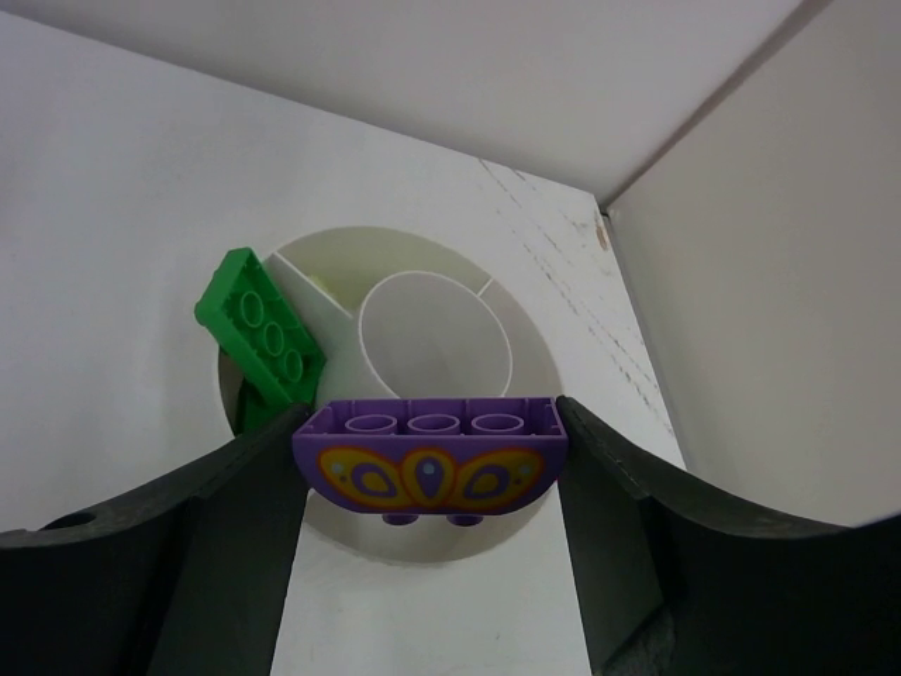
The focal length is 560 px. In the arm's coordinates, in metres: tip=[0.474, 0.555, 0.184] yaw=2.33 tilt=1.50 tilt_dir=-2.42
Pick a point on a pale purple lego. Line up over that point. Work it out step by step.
Pale purple lego: pixel (448, 418)
Spot straight below the gripper: (433, 413)
Gap right in the picture ≈ -0.001 m
Gap up in the picture ≈ -0.005 m
Picture right, in the arm's axes = (cos(yaw), sin(yaw)) = (cos(2.33), sin(2.33)) = (-0.688, 0.725)
Picture up, in the arm's axes = (-sin(yaw), cos(yaw)) = (-0.725, -0.688)
Move = gap right × picture right + gap up × picture up = -0.001 × (-0.688, 0.725) + (-0.005) × (-0.725, -0.688) = (0.004, 0.003) m
Goal = tip + move = (0.474, 0.555) + (0.004, 0.003) = (0.478, 0.558) m
Length of the move = √(0.004² + 0.003²) = 0.005 m
Lined up before moving (within 0.02 m)? 0.005 < 0.02, so yes
